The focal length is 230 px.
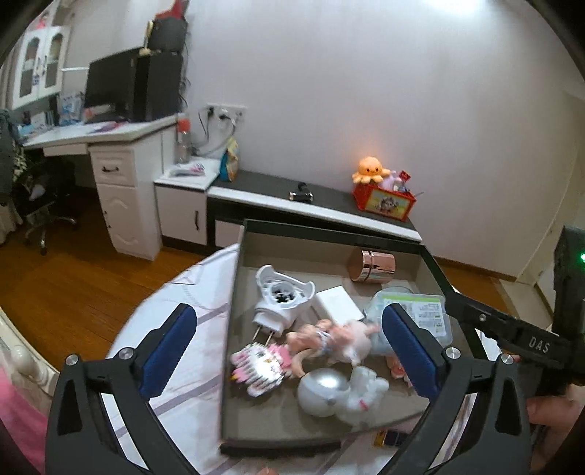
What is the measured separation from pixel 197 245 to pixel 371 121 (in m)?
1.237

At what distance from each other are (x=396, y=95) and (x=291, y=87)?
60.6 centimetres

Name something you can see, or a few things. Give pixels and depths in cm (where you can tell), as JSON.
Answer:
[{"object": "black tower", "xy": [159, 86], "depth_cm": 79.1}, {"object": "wooden floor", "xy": [73, 285]}, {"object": "black monitor", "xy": [110, 86]}, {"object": "white glass-door cupboard", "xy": [38, 66]}, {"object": "white desk", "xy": [110, 135], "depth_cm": 67.3}, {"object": "black office chair", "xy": [44, 205]}]

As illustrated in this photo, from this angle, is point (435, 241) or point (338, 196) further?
point (435, 241)

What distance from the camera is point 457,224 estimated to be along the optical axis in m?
1.446

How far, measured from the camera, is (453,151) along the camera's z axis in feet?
3.690

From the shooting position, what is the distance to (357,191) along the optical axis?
4.246 feet

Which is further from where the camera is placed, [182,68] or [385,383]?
[182,68]

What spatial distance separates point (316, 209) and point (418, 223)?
909mm

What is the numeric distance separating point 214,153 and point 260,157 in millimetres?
288

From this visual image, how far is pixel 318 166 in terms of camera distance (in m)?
1.294

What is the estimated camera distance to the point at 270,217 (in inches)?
43.35

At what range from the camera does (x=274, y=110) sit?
43.73 inches

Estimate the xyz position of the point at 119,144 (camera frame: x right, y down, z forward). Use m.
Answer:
(-0.723, -0.412, 0.703)

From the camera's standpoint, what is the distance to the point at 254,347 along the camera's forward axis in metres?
0.173

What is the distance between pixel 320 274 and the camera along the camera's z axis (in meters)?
0.296

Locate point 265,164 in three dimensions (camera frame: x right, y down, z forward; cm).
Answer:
(-13.0, -46.1, 130.3)

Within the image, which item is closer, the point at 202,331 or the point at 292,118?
the point at 202,331
